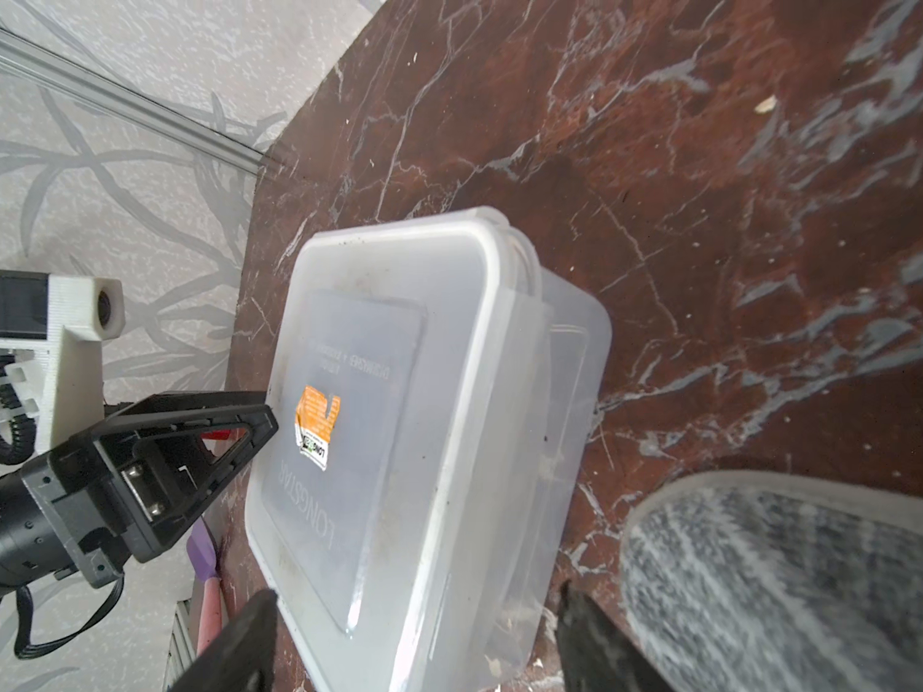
**Question:** How long is a straight line from the fingertips to the grey cloth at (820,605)?
A. 9.7 cm B. 5.9 cm C. 16.0 cm
**Answer:** A. 9.7 cm

